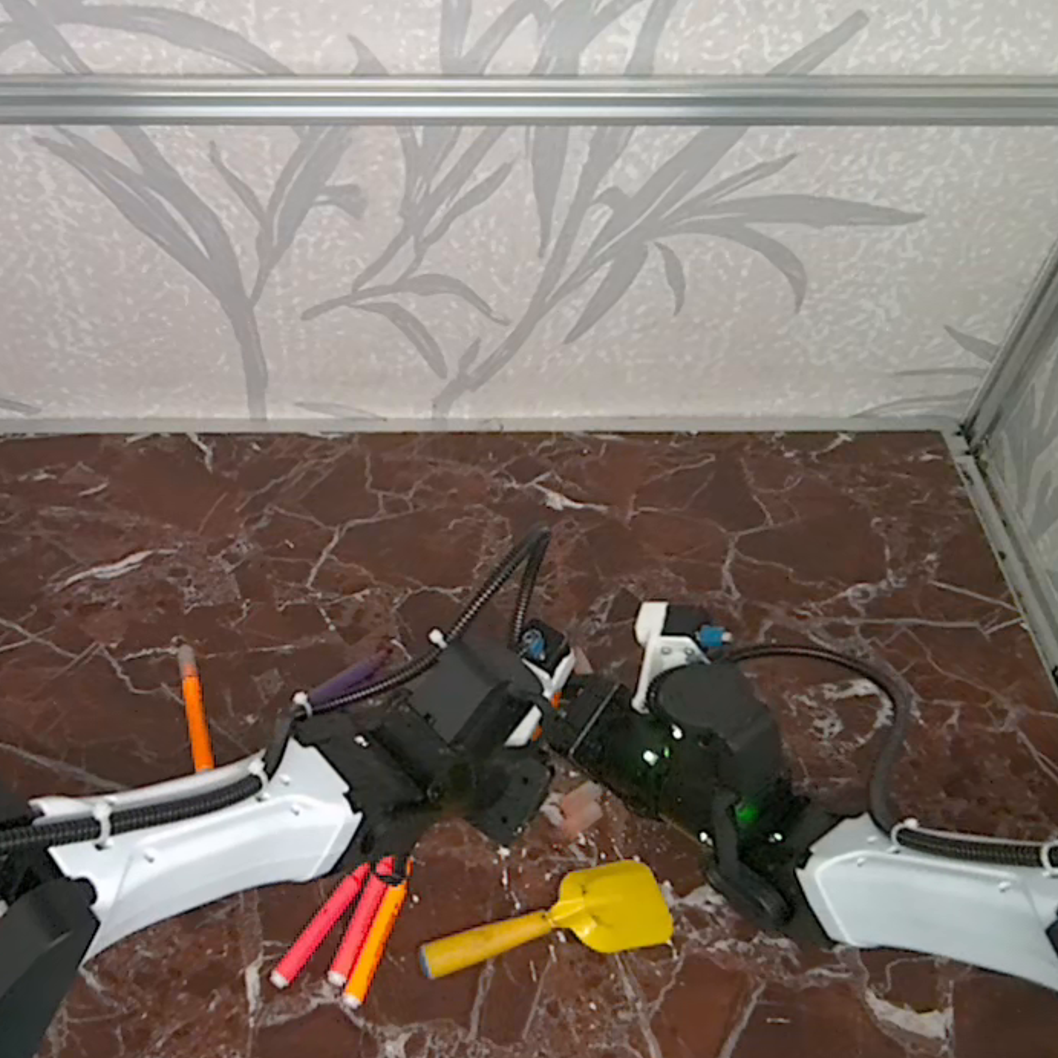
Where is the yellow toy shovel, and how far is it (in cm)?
(616, 907), 89.8 cm
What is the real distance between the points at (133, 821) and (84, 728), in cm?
52.2
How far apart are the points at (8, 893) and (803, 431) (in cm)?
99.7
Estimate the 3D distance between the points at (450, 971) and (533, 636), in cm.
28.5
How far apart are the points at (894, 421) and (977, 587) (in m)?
0.25
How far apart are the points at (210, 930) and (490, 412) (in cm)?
63.8
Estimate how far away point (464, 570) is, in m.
1.12
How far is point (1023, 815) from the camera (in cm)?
95.6
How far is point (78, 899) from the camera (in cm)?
46.0
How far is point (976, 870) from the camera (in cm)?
55.5
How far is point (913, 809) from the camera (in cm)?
95.4
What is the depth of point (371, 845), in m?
0.62
